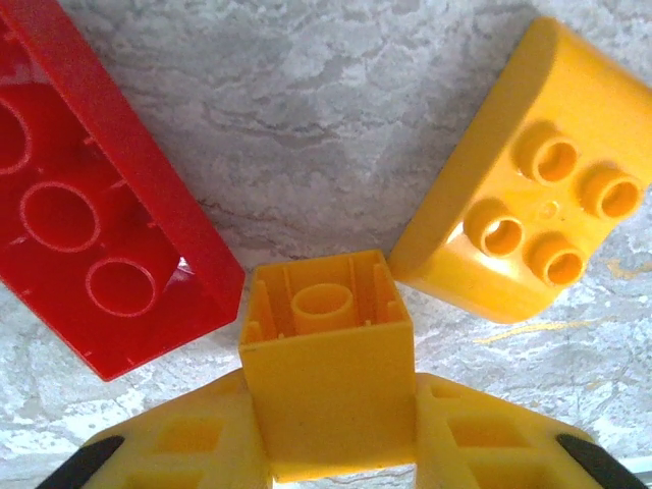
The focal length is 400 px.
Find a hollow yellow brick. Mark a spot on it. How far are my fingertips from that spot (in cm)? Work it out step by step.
Where the fingertips would meet: pixel (336, 395), depth ≈ 9.3 cm
Hollow yellow brick: pixel (328, 368), depth ≈ 7.6 cm
Ahead = object depth − fingertip depth = 7.6 − 9.3 = -1.7 cm
Right of the fingertips ≈ -0.2 cm
Down from the fingertips ≈ -1.2 cm
Total distance = √(ahead² + right² + down²) = √((-1.7)² + (-0.2)² + (-1.2)²) = 2.1 cm
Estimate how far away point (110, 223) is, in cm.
7.2
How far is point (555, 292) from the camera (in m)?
0.09
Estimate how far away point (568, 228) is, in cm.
8.0
